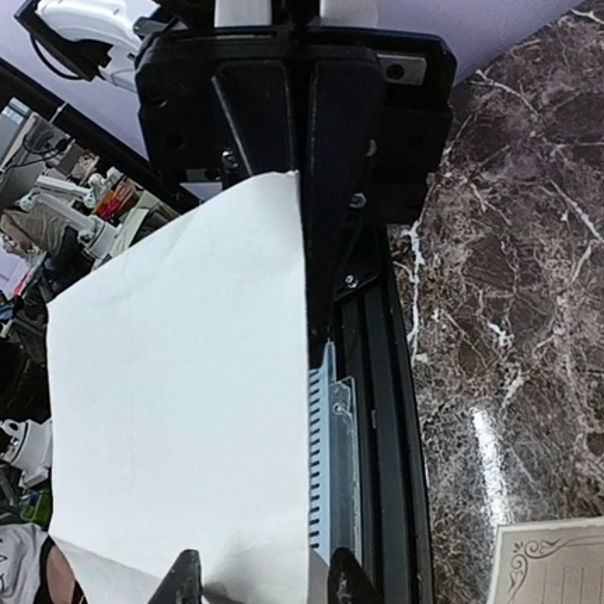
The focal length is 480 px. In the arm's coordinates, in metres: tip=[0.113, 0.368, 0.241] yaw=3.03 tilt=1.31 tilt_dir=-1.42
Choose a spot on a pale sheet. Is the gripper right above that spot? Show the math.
Pale sheet: pixel (178, 345)
Where the gripper would land: (264, 568)
Gap right in the picture ≈ -0.009 m
Gap up in the picture ≈ 0.055 m
Picture right, in the arm's axes = (cos(yaw), sin(yaw)) = (cos(3.03), sin(3.03)) = (-0.994, 0.111)
Picture up, in the arm's axes = (-sin(yaw), cos(yaw)) = (-0.111, -0.994)
Move = gap right · picture right + gap up · picture up = -0.009 · (-0.994, 0.111) + 0.055 · (-0.111, -0.994) = (0.003, -0.056) m
Goal = tip + move = (0.113, 0.368) + (0.003, -0.056) = (0.116, 0.312) m
Length of the move = √(0.003² + (-0.056)²) = 0.056 m
Lined up (within 0.02 m)? 0.056 ≥ 0.02, so no
